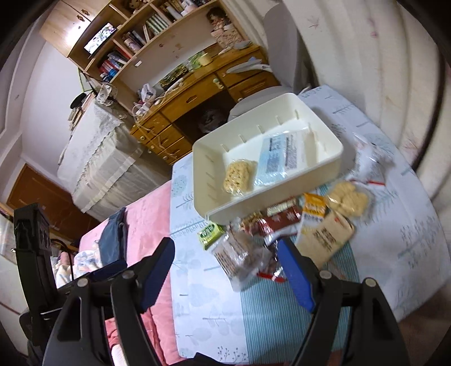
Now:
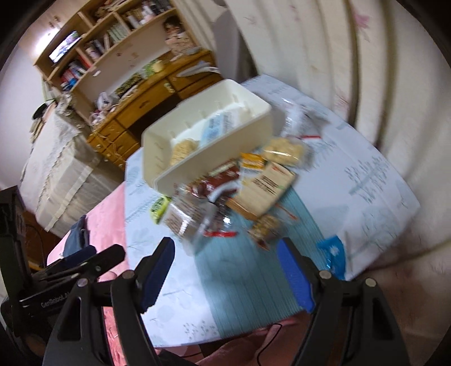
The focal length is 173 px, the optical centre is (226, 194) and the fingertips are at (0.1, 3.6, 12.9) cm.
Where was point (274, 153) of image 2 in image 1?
[338, 204]
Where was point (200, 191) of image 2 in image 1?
[256, 230]
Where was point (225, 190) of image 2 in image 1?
[282, 234]
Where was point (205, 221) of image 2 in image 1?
[258, 266]
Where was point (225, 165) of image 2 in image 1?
[285, 203]
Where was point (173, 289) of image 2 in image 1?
[214, 316]
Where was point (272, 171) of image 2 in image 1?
[333, 223]
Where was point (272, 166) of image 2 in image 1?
[334, 216]
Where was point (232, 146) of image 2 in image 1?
[296, 186]
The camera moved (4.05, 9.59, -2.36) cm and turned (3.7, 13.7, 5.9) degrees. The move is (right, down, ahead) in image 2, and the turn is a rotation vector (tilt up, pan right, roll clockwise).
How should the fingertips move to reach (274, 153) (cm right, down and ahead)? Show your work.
Same point in image 1: (338, 204)
Lens distortion: large, but it has little effect on this depth
Corrected for the turn = (338, 204) rotated by (-3.7, -13.7, -5.9) degrees = (288, 205)
Parallax in y = 205 − 153 = 52 px
Pixels from centre = 205 − 194 = 11 px
Depth = (focal length × move down − pixels from centre × move ahead) / parallax = (173 × 9.59 − 11 × (-2.36)) / 52 = (1659.07 − (-25.96)) / 52 = 1685.03 / 52 = 32.4 cm
Right of the camera ≈ 9.3 cm
Down from the camera ≈ -8.0 cm
Offset = (right, down, depth) − fingertips = (9.3, -8.0, 32.4) − (0.1, 3.6, 12.9) = (9.2, -11.6, 19.5) cm
Between the fingers? no
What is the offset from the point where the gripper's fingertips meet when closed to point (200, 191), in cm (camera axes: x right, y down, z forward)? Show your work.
Same point in image 1: (256, 230)
Lens distortion: small
Corrected for the turn = (256, 230) rotated by (-3.7, -13.7, -5.9) degrees = (219, 240)
Parallax in y = 240 − 191 = 49 px
Pixels from centre = 240 − 194 = 46 px
Depth = (focal length × move down − pixels from centre × move ahead) / parallax = (173 × 9.59 − 46 × (-2.36)) / 49 = (1659.07 − (-108.56)) / 49 = 1767.63 / 49 = 36.1 cm
Right of the camera = (x − centre x) × depth / focal length = (200 − 226) × 36.1 / 173 = -5.4 cm
Down from the camera = (y − centre y) × depth / focal length = (191 − 194) × 36.1 / 173 = -0.6 cm
Offset = (right, down, depth) − fingertips = (-5.4, -0.6, 36.1) − (0.1, 3.6, 12.9) = (-5.5, -4.2, 23.2) cm
Between the fingers? no
